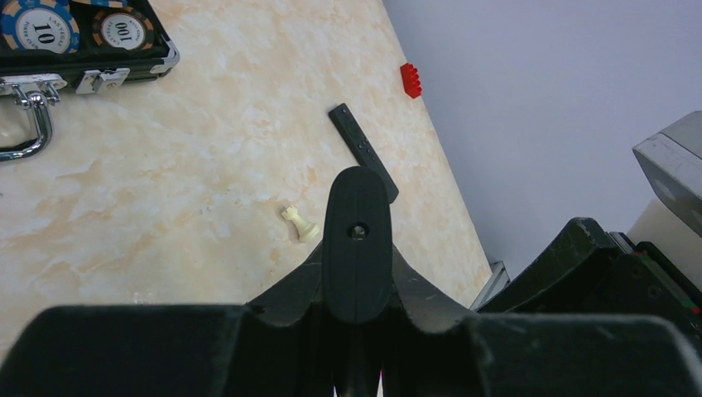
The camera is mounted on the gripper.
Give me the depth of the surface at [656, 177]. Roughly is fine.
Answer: 14 centimeters
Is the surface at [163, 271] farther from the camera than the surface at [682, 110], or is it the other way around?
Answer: the surface at [682, 110]
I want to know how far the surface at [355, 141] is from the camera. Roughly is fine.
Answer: 48 centimeters
